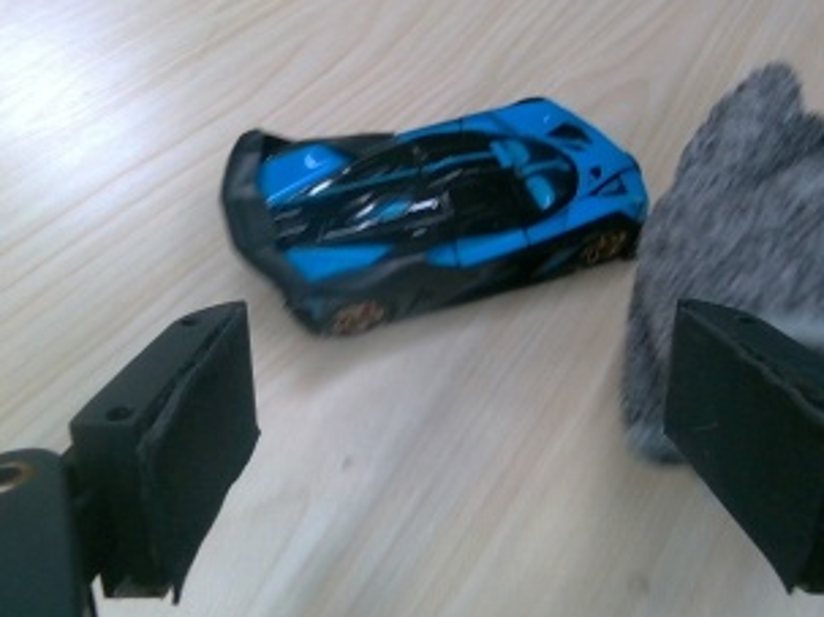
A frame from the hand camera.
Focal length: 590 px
What's the camera's distance to the car (inches)? Use a full sentence.

In this image, the depth of the car is roughly 7 in.

Say the depth of the grey fluffy cloth. Answer in inches. Use a full sentence.

The depth at the grey fluffy cloth is 6 in.

Give the 3D distance separating the car near (392, 224) and the grey fluffy cloth near (760, 243). Answer in inches. Use a full sentence.

As the crow flies, the car near (392, 224) to the grey fluffy cloth near (760, 243) is 4 in.

